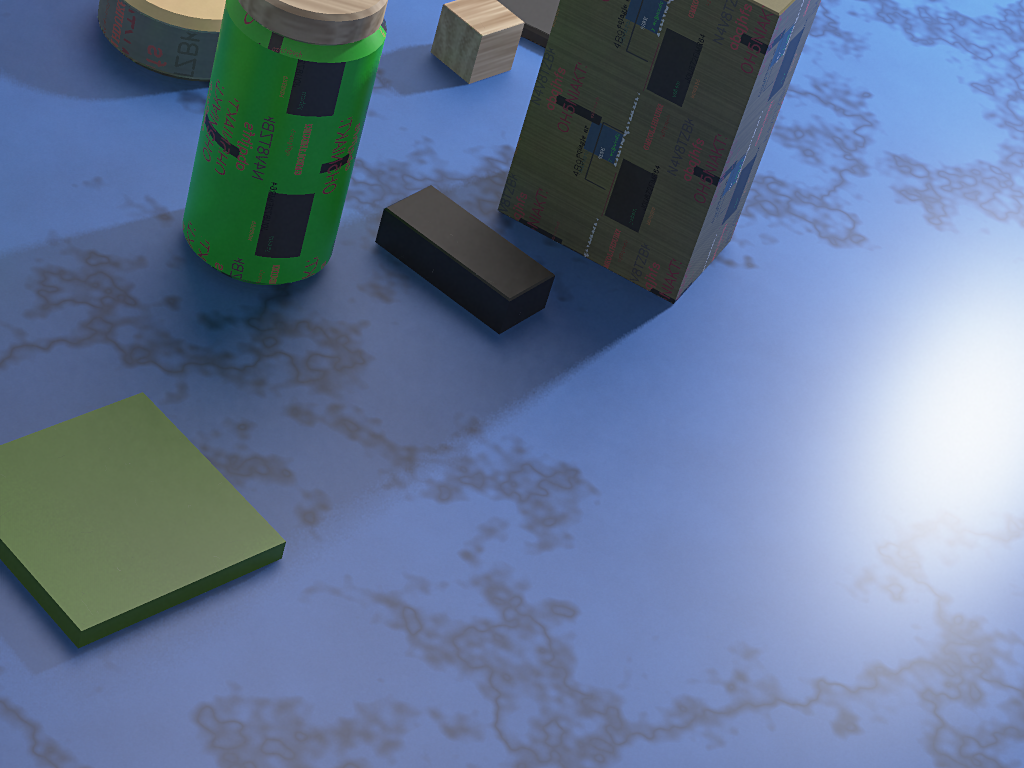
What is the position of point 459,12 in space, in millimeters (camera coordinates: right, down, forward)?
(-25, -180, 1214)

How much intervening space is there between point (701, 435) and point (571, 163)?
142mm

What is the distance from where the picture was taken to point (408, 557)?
0.966 meters

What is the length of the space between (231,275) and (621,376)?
0.173 m

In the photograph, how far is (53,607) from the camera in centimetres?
89.5

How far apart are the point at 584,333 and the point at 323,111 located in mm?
166

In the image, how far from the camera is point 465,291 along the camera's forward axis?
1.084 m

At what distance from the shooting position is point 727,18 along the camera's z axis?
104.0 cm

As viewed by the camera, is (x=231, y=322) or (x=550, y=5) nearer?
(x=231, y=322)

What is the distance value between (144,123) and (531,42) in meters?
0.226

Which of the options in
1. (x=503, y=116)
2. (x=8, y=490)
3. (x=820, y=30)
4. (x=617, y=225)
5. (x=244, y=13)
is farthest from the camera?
(x=820, y=30)

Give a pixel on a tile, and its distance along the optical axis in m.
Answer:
(122,519), 0.931 m

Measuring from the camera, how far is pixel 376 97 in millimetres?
1194

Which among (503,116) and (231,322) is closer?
(231,322)

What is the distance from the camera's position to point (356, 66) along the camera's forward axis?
3.276 ft

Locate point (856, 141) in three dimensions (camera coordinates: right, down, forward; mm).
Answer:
(175, -123, 1267)

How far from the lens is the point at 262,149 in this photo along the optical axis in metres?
1.016

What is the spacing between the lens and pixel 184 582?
91.5 cm
